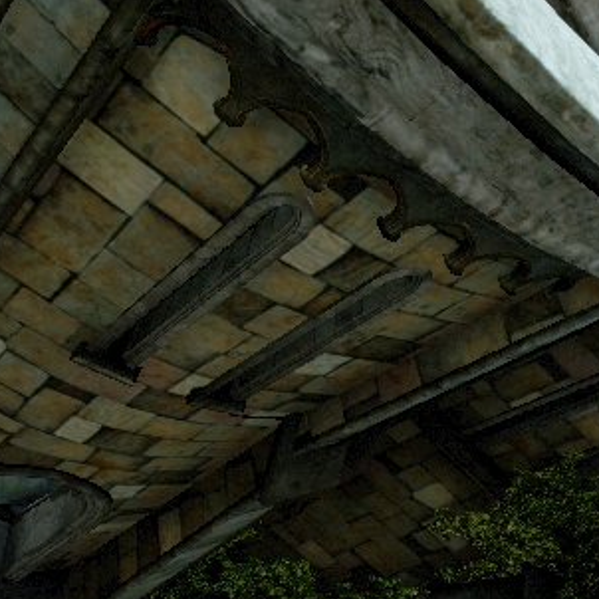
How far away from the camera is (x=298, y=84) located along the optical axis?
3016 millimetres

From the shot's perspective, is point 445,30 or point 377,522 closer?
point 445,30

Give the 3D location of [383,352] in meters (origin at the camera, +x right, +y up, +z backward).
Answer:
(0.74, -0.42, -5.47)

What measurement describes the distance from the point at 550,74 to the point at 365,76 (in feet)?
2.65

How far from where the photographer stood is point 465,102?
2715 millimetres

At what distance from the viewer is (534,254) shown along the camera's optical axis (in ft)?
13.0

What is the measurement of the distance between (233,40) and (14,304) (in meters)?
3.14

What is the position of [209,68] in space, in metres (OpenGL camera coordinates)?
(-0.45, 1.19, -3.23)

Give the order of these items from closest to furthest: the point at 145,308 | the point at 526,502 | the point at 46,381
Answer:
the point at 145,308 < the point at 46,381 < the point at 526,502

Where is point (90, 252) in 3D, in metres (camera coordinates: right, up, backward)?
(-1.37, 0.35, -4.57)

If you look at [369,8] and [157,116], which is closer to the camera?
[369,8]

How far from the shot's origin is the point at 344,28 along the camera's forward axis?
258 cm

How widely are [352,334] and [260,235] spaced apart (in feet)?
3.82

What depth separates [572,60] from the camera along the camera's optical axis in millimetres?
2678

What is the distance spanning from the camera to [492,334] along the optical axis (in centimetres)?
505

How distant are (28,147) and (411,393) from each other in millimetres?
3594

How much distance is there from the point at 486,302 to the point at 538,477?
3.89 m

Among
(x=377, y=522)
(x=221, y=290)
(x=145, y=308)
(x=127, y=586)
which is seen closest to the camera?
(x=221, y=290)

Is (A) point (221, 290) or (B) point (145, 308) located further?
(B) point (145, 308)

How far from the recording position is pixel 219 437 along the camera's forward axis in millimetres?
6931

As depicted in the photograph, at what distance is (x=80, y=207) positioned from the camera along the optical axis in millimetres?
4264

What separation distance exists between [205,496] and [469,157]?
6093 mm

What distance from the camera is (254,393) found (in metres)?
5.85
